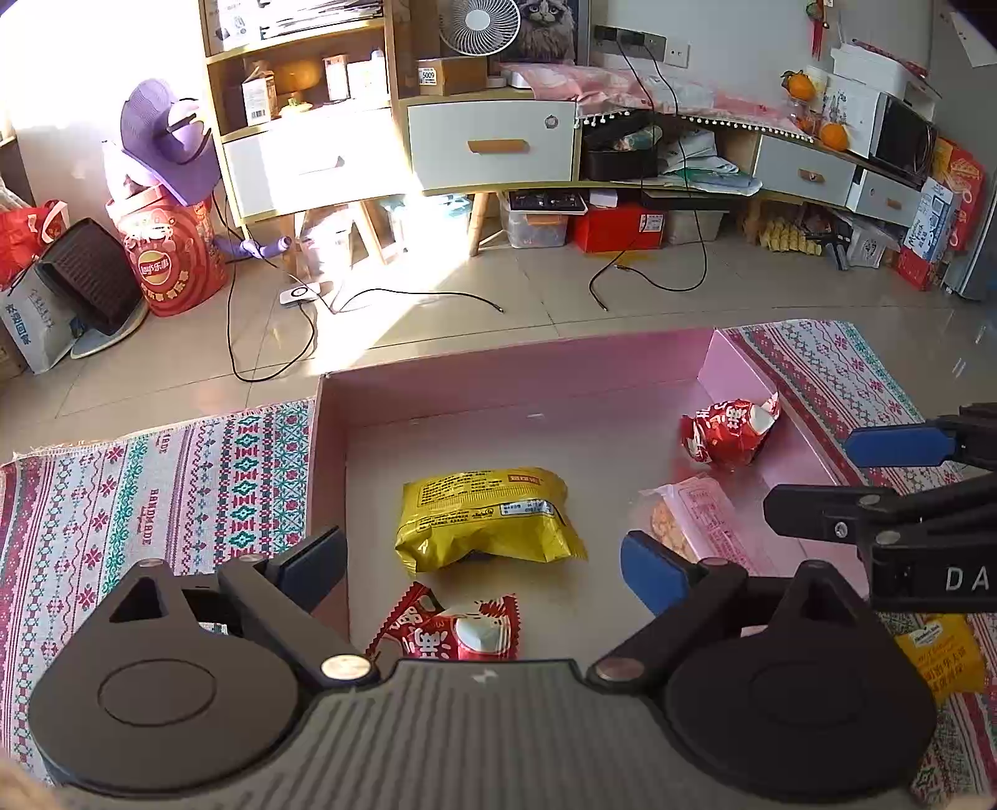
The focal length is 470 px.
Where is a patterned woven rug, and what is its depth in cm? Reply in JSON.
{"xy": [156, 491], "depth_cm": 24.3}
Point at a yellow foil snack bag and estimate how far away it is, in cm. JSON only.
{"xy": [486, 517], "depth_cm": 18.9}
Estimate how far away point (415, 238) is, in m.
1.083
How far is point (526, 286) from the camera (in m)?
1.002
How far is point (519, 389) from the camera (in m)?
0.282
